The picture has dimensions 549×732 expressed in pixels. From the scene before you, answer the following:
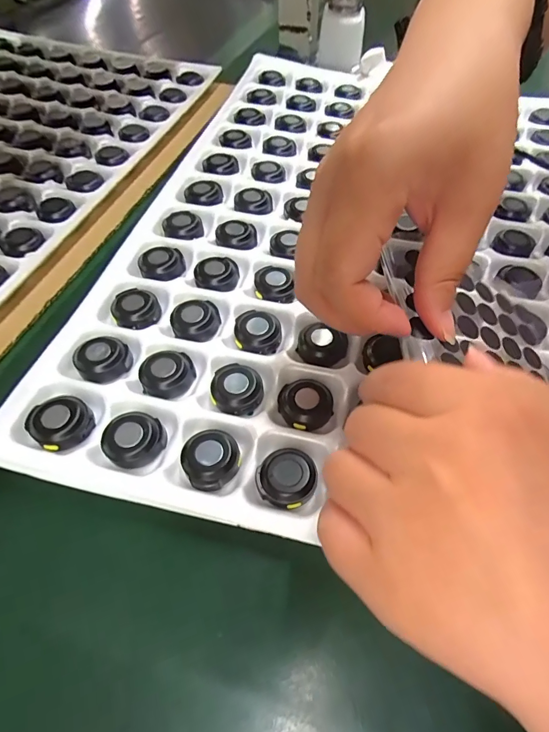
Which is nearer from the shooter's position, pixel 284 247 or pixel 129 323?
pixel 129 323

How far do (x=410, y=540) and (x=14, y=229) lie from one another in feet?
1.197

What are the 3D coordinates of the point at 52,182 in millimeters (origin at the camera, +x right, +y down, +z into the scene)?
(-188, -152, 377)

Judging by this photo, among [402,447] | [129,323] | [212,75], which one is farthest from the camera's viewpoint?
[212,75]

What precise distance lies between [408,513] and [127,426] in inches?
6.09

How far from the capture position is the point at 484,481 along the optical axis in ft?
0.302

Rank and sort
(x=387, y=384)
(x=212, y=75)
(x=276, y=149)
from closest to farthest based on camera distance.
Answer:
(x=387, y=384) → (x=276, y=149) → (x=212, y=75)

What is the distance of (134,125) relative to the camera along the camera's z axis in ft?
1.449

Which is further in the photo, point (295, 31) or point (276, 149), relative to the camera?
point (295, 31)

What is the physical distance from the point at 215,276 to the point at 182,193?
0.344 feet

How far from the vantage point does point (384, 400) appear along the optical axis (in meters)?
0.132

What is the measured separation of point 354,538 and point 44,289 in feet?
0.979

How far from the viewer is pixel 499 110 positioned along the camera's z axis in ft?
0.477

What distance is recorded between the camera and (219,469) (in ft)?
0.630

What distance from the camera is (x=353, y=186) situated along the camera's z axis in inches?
5.52

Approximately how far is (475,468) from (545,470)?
0.052 feet

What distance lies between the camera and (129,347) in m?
0.249

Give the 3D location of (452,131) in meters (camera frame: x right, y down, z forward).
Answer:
(0.062, -0.078, 0.138)

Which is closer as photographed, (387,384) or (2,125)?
(387,384)

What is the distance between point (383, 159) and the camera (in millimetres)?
137

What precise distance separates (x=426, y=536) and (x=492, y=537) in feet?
0.054

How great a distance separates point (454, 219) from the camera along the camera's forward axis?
0.153 m

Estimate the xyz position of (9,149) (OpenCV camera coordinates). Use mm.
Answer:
(-240, -192, 409)
